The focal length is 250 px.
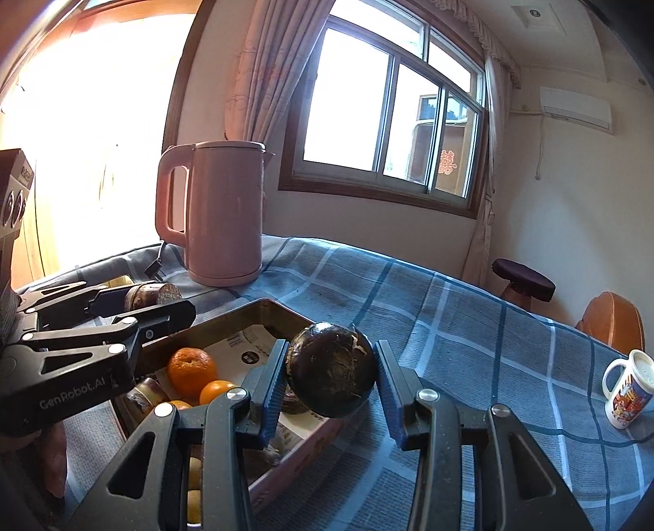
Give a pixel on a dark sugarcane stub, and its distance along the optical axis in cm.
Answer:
(331,375), 9.7 cm

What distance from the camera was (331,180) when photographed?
4.025ft

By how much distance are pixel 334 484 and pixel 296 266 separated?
0.35 metres

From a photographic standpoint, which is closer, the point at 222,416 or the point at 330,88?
the point at 222,416

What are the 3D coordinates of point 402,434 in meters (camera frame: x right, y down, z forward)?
(0.022, 0.047, 0.064)

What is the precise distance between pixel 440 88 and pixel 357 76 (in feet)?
2.53

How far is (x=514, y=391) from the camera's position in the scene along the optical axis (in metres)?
0.23

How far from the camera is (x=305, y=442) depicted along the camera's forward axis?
12.6 centimetres

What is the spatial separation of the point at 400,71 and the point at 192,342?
1818 millimetres

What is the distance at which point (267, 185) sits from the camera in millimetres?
1066

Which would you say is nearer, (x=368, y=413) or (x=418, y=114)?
(x=368, y=413)

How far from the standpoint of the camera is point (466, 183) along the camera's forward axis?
188.5 cm

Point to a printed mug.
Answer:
[628,392]

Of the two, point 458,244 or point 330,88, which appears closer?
point 330,88

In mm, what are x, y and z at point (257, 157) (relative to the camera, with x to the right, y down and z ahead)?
(-112, -194, 346)

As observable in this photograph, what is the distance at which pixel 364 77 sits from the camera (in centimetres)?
110.4

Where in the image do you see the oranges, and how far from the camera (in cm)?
(191, 369), 17.3 cm

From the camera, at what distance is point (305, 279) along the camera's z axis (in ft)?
1.35

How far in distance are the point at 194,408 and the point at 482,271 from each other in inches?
98.88

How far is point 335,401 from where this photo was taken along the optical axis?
0.307 feet
